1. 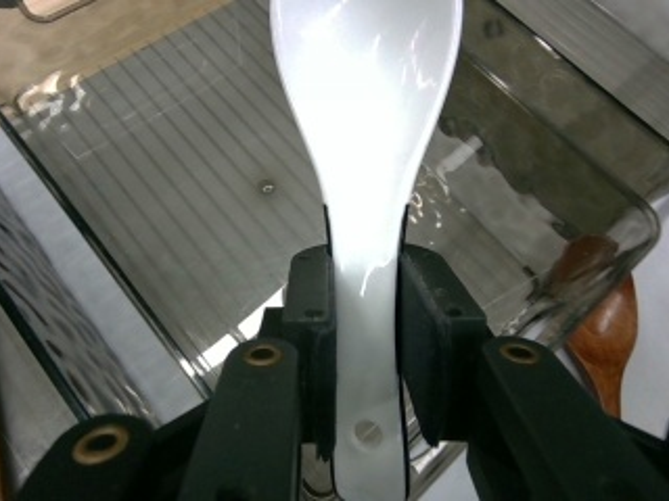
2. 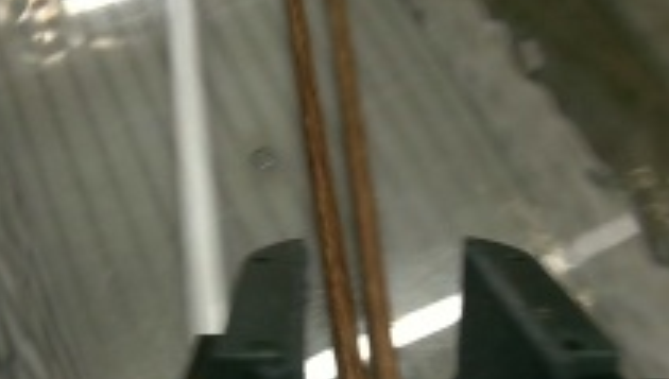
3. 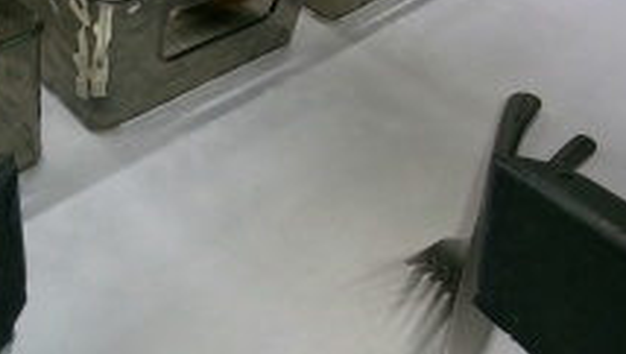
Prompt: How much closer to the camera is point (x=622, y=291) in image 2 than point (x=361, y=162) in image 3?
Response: 141 millimeters

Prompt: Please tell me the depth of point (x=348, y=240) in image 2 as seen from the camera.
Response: around 213 millimeters

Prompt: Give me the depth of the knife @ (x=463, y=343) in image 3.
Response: around 279 millimeters

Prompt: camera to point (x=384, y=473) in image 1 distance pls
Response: around 95 millimeters

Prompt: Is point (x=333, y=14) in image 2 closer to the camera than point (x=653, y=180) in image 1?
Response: no

